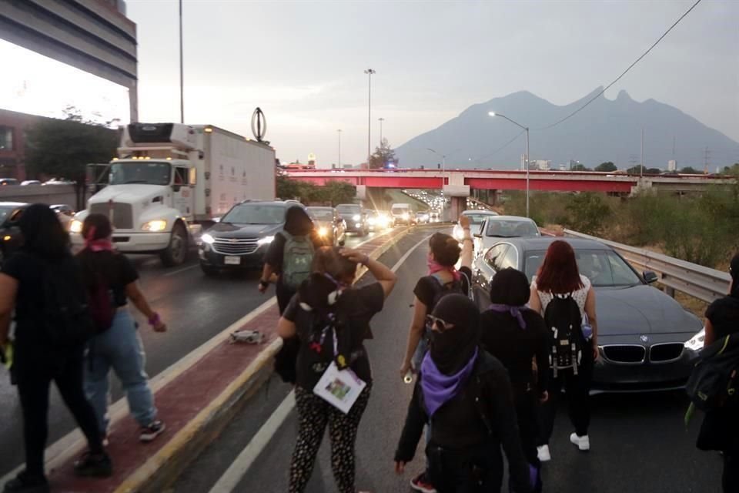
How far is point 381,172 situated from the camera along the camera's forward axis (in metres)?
72.6

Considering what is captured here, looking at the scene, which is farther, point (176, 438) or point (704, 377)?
point (176, 438)

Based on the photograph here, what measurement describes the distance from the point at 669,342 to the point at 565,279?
1709 millimetres

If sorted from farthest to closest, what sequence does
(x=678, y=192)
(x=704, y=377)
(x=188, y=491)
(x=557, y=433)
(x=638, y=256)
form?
(x=678, y=192) > (x=638, y=256) > (x=557, y=433) > (x=188, y=491) > (x=704, y=377)

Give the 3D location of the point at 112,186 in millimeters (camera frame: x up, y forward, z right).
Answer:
(1505, 15984, -6478)

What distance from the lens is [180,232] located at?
16469 millimetres

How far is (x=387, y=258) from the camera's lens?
19.9m

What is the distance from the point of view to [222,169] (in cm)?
1902

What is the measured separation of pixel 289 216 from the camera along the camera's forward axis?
5668 mm

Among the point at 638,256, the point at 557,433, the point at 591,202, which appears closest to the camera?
the point at 557,433

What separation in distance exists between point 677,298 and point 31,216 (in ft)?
39.2

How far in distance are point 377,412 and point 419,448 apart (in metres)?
0.83

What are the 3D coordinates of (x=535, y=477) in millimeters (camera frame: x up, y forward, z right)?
(-1391, 3820, 1001)

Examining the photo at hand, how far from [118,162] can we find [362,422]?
13.3m

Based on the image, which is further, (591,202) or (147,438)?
(591,202)

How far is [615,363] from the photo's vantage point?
220 inches

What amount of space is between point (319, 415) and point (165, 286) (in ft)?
33.8

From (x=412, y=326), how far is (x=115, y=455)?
2.26m

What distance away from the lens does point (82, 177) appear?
39.6 metres

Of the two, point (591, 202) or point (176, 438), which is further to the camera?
point (591, 202)

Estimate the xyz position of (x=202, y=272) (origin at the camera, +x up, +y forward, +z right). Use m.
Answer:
(-0.62, 15.19, -4.00)

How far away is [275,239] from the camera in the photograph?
6.02 meters

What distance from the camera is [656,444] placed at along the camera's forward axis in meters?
5.01
